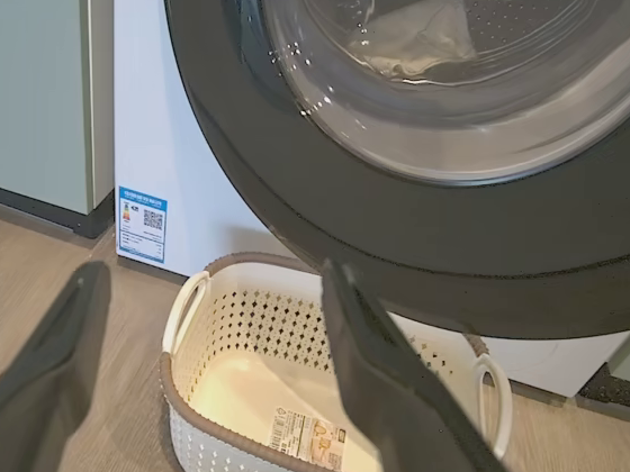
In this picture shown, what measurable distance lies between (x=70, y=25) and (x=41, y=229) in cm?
37.1

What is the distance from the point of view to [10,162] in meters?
0.674

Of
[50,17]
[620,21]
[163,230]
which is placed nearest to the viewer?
[620,21]

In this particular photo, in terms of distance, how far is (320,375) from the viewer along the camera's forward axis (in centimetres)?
68.3

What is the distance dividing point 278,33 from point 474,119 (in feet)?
0.624

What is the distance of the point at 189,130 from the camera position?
1.920ft

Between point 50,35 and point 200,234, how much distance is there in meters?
0.291

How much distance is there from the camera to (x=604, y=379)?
706 mm

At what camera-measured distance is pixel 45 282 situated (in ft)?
2.366

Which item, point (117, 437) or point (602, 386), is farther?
point (602, 386)

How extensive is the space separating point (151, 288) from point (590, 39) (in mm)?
570

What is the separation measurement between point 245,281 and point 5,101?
0.366 m

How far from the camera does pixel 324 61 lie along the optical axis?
51.6 cm

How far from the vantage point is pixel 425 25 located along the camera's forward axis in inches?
19.30

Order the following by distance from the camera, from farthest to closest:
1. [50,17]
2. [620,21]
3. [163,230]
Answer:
[163,230]
[50,17]
[620,21]

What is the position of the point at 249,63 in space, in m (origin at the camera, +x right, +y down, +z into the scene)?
(-0.060, -0.159, 0.501)

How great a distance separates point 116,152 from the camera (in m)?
0.627

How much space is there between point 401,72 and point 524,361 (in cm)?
37.8

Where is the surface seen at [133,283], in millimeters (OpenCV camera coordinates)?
(-252, 69, 747)

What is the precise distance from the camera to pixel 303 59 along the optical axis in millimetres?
513

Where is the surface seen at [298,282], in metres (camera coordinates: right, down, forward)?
(-0.020, 0.053, 0.629)

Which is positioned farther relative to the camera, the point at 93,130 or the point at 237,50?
the point at 93,130
